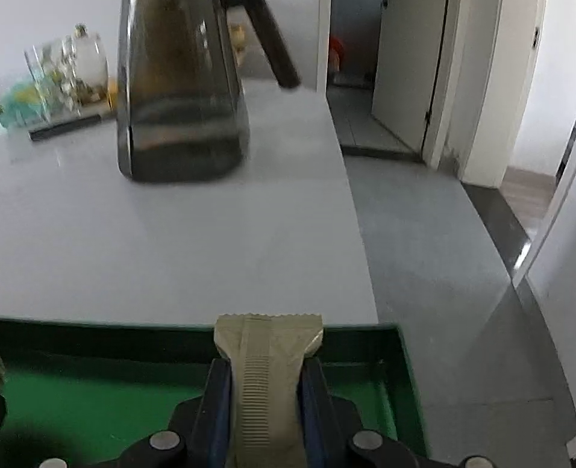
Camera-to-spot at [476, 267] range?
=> Roughly 144.8 centimetres from the viewpoint.
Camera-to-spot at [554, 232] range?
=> Roughly 112.3 centimetres from the viewpoint.
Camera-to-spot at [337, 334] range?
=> Roughly 18.3 centimetres from the viewpoint.
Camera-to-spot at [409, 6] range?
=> Roughly 199.6 centimetres from the viewpoint.
